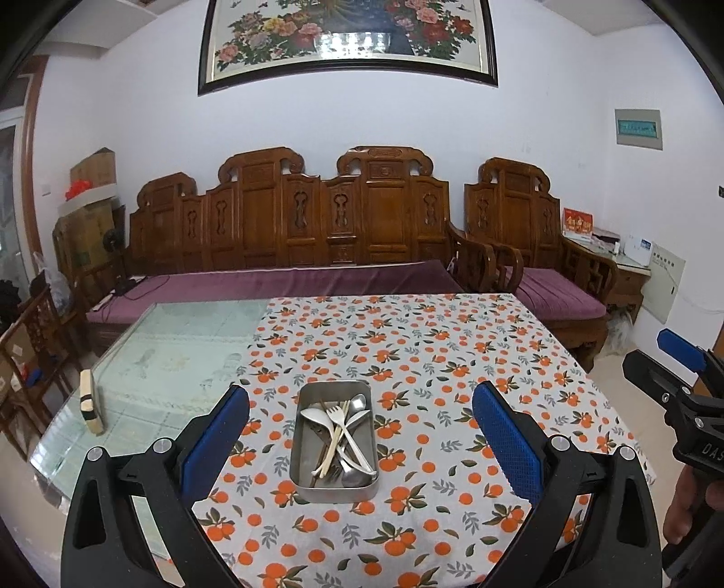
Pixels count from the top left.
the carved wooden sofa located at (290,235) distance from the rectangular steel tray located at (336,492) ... 137 cm
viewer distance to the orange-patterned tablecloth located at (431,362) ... 61 cm
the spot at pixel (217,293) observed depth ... 121 cm
